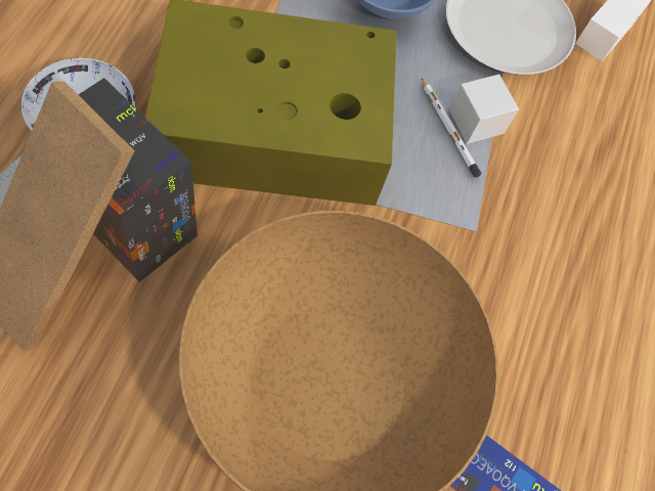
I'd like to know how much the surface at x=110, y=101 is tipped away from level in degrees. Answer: 0
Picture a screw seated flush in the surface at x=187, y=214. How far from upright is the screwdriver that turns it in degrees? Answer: 90
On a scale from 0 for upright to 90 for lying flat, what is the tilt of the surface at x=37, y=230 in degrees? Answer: 37
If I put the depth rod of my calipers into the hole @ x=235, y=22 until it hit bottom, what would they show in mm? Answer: 5
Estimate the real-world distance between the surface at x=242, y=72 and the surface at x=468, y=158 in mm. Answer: 236
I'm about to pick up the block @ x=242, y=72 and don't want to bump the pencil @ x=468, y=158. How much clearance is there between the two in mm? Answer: 42
